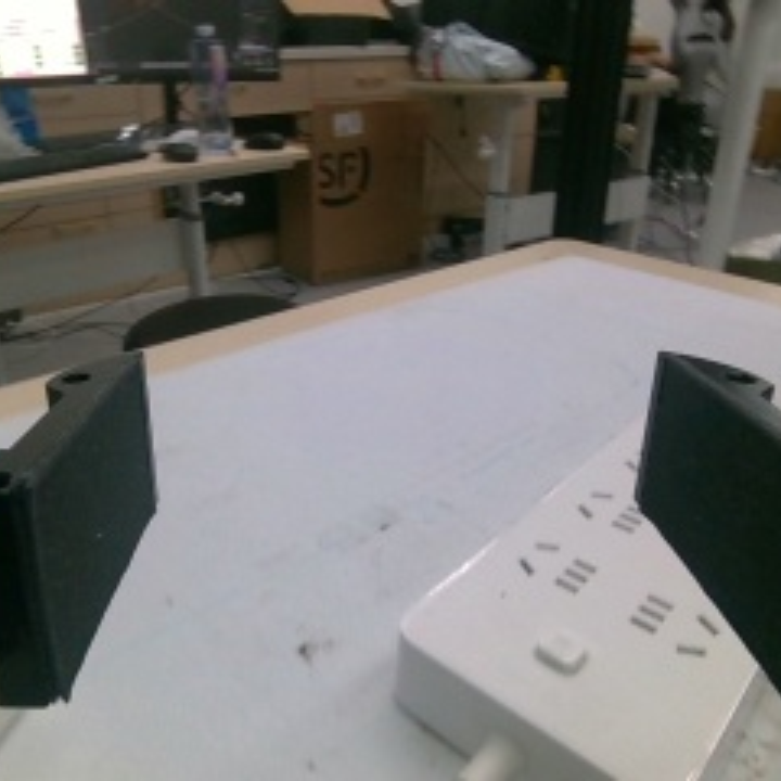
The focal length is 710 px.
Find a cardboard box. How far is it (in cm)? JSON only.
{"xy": [353, 193], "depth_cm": 273.2}
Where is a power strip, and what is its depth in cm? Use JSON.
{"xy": [577, 668], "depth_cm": 19.8}
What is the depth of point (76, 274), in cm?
183.8
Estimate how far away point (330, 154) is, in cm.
261.6
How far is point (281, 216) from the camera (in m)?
2.83
